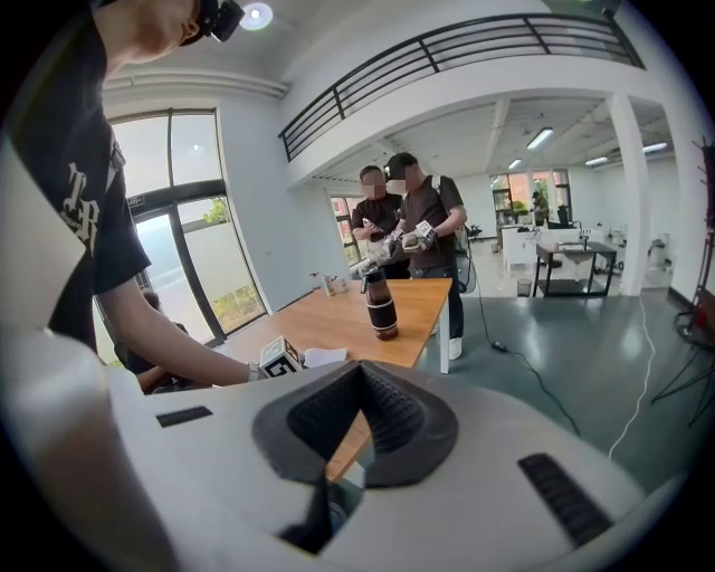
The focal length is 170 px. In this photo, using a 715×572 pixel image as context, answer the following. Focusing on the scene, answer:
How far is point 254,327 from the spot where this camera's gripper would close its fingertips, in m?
1.096

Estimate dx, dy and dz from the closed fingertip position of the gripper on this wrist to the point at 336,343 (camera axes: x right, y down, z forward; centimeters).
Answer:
(-8.6, 19.3, 51.6)

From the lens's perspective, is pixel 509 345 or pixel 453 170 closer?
pixel 509 345

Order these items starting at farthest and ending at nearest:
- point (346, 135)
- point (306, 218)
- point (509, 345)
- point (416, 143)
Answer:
point (306, 218)
point (416, 143)
point (346, 135)
point (509, 345)

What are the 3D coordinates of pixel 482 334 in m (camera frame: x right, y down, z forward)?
(1.233, 0.564, 1.468)

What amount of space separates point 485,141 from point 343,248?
4117 millimetres

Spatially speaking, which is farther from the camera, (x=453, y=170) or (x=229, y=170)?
(x=453, y=170)

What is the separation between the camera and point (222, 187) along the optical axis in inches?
92.41

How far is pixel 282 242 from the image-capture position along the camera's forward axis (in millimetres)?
3112

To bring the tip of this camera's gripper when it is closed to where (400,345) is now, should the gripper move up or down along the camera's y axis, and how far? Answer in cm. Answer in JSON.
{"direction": "down", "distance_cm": 16.6}

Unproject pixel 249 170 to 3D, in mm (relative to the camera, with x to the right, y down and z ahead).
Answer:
(-2073, -2032, 2498)

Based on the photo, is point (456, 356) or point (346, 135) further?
point (346, 135)

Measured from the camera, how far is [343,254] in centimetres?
442.9

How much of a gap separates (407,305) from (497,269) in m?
3.332

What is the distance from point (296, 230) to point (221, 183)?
5.674 ft

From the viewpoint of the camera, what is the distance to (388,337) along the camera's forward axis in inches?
22.40

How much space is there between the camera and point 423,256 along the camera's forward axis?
45.22 inches

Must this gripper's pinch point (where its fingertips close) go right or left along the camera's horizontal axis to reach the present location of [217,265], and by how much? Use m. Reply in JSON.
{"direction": "left", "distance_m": 2.494}

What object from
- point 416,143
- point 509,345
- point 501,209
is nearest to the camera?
point 509,345

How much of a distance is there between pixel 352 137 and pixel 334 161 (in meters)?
0.587

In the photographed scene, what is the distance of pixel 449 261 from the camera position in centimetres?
109.5

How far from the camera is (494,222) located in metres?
4.435

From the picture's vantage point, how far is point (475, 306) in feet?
6.407

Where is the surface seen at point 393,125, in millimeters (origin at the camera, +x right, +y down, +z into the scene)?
(405, -1902, 1648)

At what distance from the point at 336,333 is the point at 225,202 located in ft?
11.158

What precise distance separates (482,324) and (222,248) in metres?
4.033

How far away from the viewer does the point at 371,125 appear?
175.7 cm
